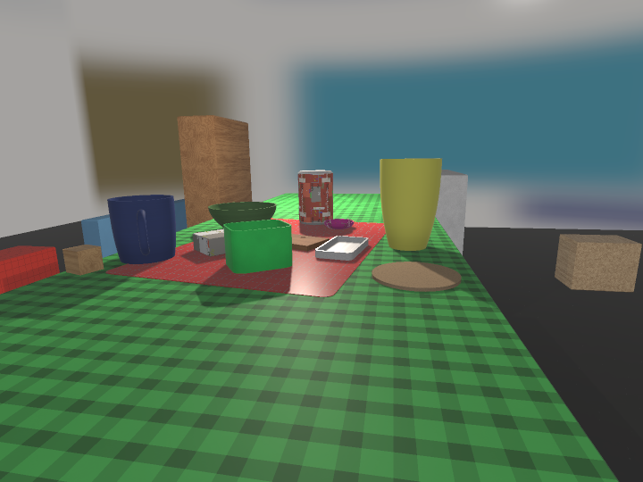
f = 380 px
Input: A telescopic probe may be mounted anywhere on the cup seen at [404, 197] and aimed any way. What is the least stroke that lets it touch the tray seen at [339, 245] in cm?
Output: 2.8 centimeters.
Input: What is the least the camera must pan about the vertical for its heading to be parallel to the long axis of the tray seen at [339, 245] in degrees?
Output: 20 degrees.
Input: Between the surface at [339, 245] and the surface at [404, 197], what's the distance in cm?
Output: 12.6 centimeters.
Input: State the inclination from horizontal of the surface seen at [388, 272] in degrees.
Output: 0 degrees.
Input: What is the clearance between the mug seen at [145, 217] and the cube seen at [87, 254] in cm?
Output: 2.3 centimeters.
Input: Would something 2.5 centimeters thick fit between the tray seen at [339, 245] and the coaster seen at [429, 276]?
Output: Yep.
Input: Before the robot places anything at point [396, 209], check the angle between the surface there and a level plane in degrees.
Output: 83 degrees.
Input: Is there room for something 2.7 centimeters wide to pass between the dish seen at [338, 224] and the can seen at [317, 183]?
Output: Nope.
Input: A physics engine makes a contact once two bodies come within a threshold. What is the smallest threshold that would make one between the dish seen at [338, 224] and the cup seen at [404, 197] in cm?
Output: 12.8 centimeters.
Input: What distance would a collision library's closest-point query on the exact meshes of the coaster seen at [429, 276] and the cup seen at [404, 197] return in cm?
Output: 7.2 centimeters.
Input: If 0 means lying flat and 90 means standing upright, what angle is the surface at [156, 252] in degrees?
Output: 82 degrees.
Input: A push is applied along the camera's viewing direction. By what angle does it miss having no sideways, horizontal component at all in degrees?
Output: 77 degrees.
